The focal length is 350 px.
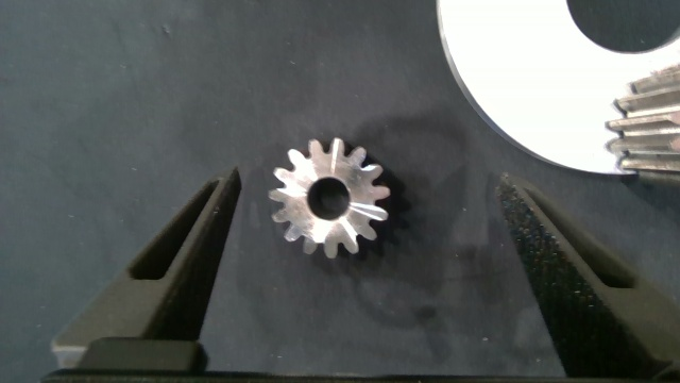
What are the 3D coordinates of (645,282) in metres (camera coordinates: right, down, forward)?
(0.069, 0.021, 0.077)

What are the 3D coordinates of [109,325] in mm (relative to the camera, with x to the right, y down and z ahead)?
(-44, 26, 66)

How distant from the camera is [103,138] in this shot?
147 millimetres

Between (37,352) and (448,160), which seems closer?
(448,160)

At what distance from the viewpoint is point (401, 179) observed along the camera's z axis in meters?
0.14

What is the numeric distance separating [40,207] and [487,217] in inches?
7.68

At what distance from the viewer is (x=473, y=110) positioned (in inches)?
5.41

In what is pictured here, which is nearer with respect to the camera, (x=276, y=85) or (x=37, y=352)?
(x=276, y=85)

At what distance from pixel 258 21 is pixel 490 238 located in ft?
0.43

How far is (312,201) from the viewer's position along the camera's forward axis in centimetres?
12.7

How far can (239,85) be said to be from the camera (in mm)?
141

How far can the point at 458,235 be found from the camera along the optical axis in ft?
0.47

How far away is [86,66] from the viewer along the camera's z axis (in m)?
0.14

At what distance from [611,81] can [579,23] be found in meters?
0.03

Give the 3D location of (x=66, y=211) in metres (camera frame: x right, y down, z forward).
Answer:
(-0.122, 0.009, 0.152)

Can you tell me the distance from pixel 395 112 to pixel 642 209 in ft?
0.35

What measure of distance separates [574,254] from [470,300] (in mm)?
71

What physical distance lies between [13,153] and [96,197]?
41 mm

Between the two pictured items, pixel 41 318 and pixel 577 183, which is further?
pixel 41 318

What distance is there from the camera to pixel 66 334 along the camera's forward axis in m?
0.06

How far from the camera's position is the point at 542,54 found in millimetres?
128
